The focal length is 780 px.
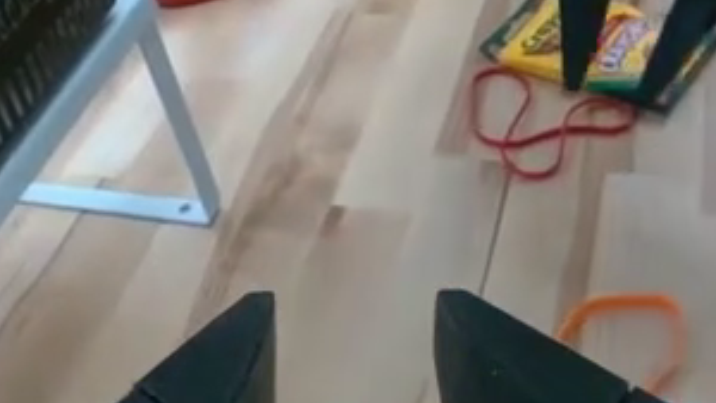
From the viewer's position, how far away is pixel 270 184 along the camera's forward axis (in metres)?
0.429

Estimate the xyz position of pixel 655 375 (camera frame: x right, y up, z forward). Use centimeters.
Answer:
(11.7, -6.9, 32.0)

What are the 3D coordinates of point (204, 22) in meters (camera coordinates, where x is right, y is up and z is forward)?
(-0.114, 0.132, 0.560)

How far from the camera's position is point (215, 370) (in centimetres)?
7.7

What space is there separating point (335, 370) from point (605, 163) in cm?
17.5

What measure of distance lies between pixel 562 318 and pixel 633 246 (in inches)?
2.05

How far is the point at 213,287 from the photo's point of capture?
0.383m

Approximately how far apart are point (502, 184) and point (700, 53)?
13.9 centimetres

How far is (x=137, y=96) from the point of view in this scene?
50.8cm

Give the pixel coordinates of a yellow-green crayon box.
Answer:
[609,48]

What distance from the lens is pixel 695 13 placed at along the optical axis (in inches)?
12.55

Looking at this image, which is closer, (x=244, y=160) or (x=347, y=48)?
(x=244, y=160)

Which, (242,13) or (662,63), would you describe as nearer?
(662,63)

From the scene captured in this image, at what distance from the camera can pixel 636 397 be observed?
76mm

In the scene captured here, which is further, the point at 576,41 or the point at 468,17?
the point at 468,17

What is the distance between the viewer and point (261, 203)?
1.375 ft

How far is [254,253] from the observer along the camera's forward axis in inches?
15.55

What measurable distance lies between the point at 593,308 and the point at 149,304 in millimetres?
209
